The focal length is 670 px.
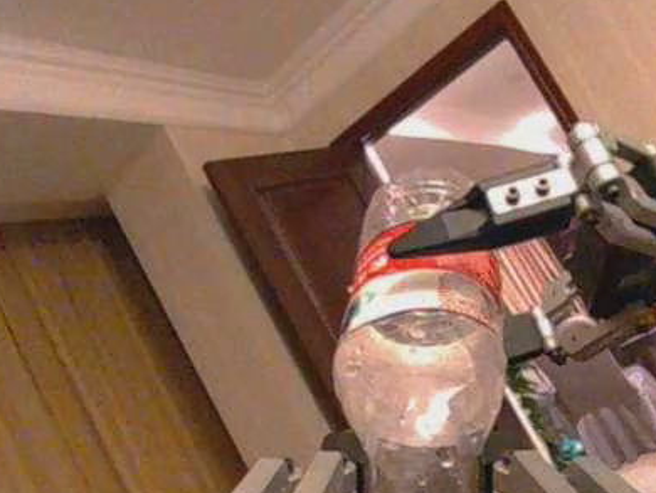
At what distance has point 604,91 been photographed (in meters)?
2.156

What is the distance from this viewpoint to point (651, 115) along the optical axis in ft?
6.719

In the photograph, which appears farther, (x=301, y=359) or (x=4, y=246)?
(x=4, y=246)

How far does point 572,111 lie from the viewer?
7.283ft

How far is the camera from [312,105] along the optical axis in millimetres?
2910

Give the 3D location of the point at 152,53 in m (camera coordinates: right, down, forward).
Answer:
(-0.604, -0.667, 2.398)

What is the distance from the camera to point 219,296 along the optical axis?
232.1 centimetres

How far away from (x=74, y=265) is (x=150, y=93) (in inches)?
33.03

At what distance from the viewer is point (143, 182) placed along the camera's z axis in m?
2.469

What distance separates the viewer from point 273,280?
215.8cm

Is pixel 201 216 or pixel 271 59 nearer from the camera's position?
pixel 201 216

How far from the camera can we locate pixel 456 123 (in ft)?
8.174

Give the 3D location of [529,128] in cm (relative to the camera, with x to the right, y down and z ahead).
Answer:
(72.2, -42.3, 235.7)

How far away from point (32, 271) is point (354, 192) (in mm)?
1278

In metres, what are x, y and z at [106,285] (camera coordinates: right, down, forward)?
(-0.915, 0.165, 2.829)

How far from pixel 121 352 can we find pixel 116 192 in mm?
636

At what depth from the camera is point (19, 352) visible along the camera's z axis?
2406 mm

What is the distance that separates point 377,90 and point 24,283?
5.101 ft

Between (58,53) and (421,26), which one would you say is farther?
(421,26)

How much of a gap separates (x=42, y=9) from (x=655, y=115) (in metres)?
1.855

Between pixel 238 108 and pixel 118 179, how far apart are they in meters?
0.548
